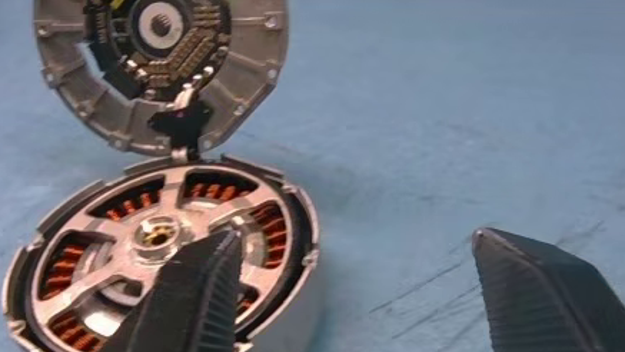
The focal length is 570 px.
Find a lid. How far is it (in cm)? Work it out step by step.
Position in the image: (162, 7)
Edge pixels: (34, 25), (285, 9)
Size in the image = √((285 − 34)² + (25 − 9)²) = 252 px
True size ≈ 9.2 cm
Distance = focal length × true size ÷ size in the image = 570 × 9.2 ÷ 252 = 20.8 cm
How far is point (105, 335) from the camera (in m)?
0.144
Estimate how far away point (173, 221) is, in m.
0.188
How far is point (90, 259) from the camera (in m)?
0.183
